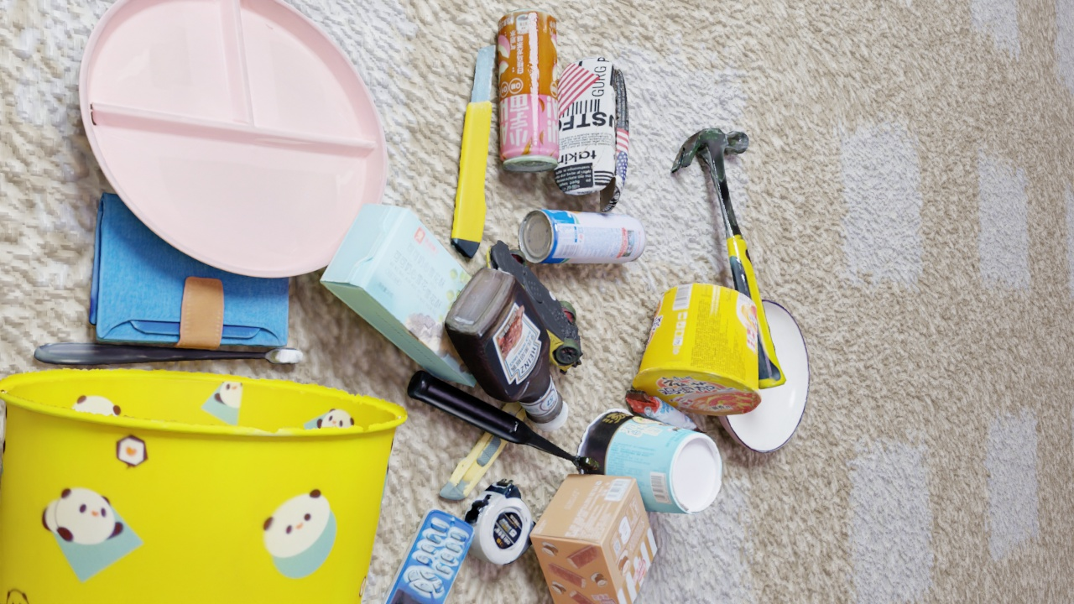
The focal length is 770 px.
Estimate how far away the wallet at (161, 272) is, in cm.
56.0
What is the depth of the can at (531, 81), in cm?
74.8
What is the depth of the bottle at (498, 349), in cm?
68.6
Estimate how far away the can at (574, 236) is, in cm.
79.0
